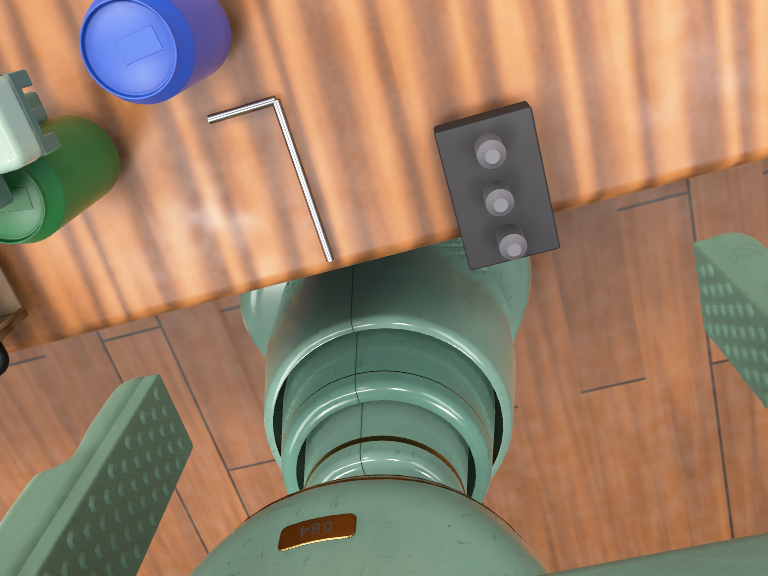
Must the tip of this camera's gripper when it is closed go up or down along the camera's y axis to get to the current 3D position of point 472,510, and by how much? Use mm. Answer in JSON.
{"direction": "down", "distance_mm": 155}

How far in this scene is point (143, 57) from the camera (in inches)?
16.13

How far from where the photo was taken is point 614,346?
4.763 feet

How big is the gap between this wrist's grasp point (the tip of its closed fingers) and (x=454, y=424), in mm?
664

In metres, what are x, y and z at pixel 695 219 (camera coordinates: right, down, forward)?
(0.571, -0.125, 1.339)

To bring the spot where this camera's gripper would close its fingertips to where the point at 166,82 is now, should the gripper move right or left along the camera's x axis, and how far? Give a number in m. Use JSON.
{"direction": "left", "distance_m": 0.131}

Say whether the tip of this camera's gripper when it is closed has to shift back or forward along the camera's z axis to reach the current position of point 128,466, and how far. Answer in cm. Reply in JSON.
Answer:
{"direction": "back", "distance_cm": 1.8}

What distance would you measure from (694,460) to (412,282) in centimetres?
97.1

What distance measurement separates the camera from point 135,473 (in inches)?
5.39

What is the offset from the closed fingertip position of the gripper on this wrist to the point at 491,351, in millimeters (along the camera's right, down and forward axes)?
(123, 64, 741)

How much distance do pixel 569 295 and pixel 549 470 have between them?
0.417m

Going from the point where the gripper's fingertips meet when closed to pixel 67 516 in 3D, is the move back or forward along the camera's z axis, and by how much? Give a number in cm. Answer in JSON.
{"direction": "back", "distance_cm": 3.6}

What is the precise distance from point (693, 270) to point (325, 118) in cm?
105.3

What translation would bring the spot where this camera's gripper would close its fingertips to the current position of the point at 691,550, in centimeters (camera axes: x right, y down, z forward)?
(1.7, 0.8, -9.2)

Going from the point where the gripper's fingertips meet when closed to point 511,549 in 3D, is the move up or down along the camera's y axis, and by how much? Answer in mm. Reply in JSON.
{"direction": "down", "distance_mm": 170}

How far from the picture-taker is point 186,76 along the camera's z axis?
16.71 inches

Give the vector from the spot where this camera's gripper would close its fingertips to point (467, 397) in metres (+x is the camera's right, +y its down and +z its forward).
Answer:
(0.086, 0.110, 0.673)

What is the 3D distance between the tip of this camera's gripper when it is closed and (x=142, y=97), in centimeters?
32.6

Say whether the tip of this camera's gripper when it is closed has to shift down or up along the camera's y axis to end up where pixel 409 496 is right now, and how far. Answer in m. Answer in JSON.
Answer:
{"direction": "down", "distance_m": 0.147}

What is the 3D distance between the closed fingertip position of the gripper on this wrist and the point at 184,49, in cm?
32.4
